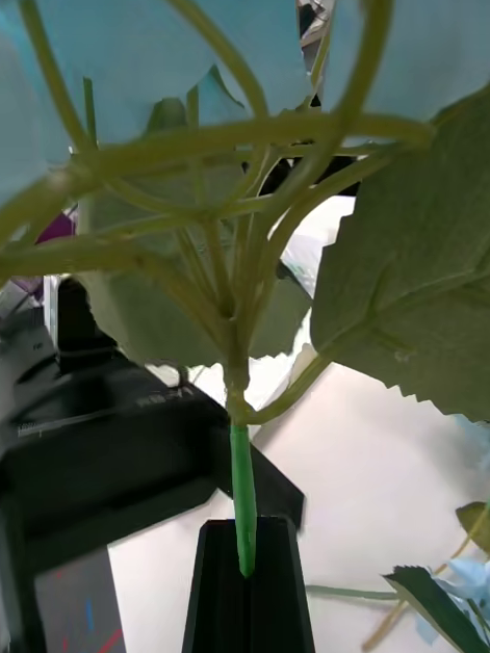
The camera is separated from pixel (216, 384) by 0.684 meters.
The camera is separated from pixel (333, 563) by 0.398 meters.
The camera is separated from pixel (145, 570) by 0.556 meters.
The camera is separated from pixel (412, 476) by 0.397 meters.
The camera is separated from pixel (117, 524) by 0.180 meters.
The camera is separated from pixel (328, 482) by 0.452 meters.
